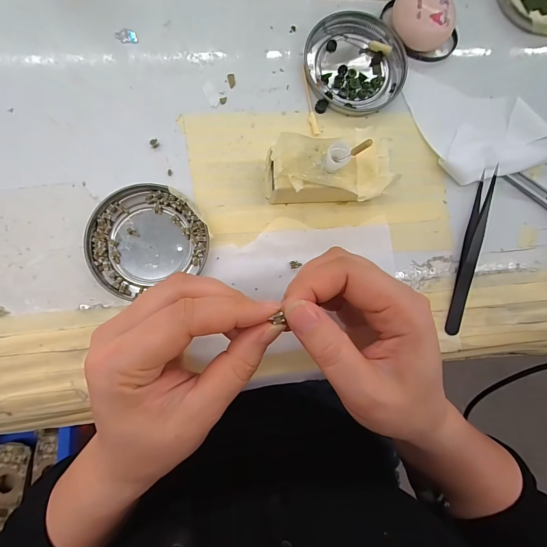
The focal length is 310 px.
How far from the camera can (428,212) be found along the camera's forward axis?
0.241 meters

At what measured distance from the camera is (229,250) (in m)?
0.224

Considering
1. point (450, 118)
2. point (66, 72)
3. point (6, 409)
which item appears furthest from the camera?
point (450, 118)

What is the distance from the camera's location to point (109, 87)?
0.225 meters

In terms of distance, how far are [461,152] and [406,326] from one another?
6.69 inches

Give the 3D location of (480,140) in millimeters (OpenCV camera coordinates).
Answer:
(165, -106, 243)

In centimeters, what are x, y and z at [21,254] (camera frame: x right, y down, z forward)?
(-17.2, -1.3, 21.2)

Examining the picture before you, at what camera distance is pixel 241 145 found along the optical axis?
23.1 cm

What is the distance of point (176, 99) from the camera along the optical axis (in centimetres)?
22.8

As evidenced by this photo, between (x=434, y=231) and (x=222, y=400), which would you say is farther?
(x=434, y=231)

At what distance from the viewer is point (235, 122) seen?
23.2cm

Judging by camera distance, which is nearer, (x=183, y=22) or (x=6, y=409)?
(x=6, y=409)

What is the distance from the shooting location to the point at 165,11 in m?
0.233

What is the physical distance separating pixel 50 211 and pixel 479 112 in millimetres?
336

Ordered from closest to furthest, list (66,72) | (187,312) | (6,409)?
(187,312)
(6,409)
(66,72)

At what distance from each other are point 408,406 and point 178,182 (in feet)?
0.663

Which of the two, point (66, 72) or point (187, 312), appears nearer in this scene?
point (187, 312)

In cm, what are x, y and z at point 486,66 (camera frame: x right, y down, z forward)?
(17.8, -17.3, 25.5)

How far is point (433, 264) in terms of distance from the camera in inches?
9.35

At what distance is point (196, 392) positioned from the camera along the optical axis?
148mm

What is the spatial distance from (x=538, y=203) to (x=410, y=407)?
21.0 cm

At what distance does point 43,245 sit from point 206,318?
157 mm
